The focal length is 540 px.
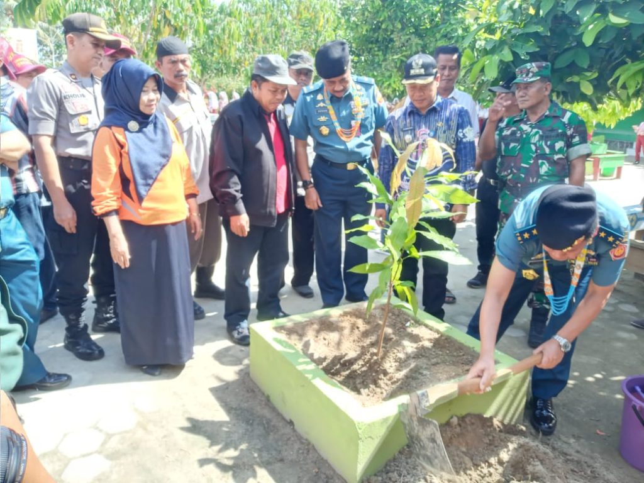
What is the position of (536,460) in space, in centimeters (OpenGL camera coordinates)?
(94, -96, -238)

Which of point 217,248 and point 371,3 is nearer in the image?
point 217,248

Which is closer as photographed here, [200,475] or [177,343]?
[200,475]

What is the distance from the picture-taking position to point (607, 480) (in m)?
2.38

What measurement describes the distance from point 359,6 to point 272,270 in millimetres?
9024

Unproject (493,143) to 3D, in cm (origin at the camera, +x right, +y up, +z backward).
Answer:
(126, 72, -395)

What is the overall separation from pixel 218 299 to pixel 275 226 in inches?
42.9

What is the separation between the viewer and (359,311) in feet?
11.0

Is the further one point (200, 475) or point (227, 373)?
point (227, 373)

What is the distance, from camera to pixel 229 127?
3.35 meters

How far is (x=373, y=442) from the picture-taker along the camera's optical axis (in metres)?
2.26

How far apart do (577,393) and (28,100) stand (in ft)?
11.8

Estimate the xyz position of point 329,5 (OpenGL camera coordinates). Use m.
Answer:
(0.24, 7.91, -18.09)

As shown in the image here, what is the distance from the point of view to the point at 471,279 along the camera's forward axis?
5.01 m

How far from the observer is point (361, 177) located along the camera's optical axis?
3.90 meters

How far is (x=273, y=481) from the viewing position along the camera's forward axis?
236 centimetres

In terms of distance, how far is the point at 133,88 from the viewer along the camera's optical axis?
2857 millimetres

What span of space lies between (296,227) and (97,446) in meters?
2.41

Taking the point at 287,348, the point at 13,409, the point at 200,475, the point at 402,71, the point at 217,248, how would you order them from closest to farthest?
the point at 13,409 → the point at 200,475 → the point at 287,348 → the point at 217,248 → the point at 402,71

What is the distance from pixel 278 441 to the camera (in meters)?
2.63

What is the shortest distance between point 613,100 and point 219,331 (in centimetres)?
366

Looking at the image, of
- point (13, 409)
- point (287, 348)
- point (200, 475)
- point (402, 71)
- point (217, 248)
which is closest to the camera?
point (13, 409)

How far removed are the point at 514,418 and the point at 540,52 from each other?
7.36ft
